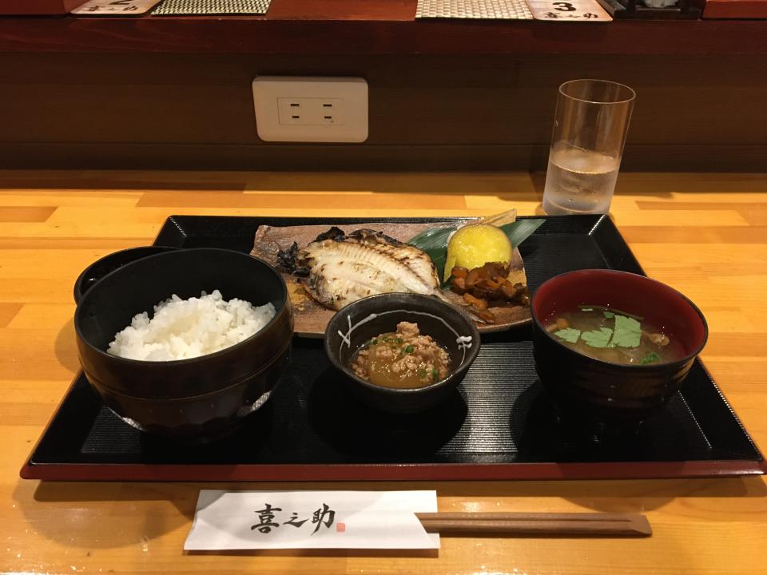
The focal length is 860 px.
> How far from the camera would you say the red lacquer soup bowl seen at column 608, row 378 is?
18.7 in
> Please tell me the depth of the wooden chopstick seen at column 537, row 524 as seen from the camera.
18.6 in
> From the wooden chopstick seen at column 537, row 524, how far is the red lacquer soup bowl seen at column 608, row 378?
3.5 in
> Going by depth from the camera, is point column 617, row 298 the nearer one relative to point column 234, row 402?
nope
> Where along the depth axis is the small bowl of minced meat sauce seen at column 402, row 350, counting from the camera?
21.5 in
